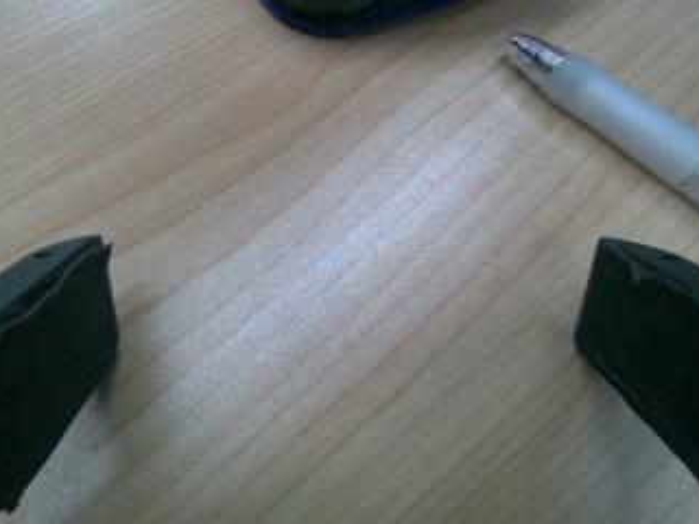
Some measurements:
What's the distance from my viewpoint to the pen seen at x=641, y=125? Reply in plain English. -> Maybe 4.5 in.
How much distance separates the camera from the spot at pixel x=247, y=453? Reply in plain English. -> The depth is 3.5 in.
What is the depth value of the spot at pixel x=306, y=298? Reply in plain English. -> It's roughly 4.0 in from the lens.
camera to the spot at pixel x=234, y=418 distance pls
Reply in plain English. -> I'd estimate 3.6 in.
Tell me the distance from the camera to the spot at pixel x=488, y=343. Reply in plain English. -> Maybe 3.9 in.
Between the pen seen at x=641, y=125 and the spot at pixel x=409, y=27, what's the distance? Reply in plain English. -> ~2.5 in
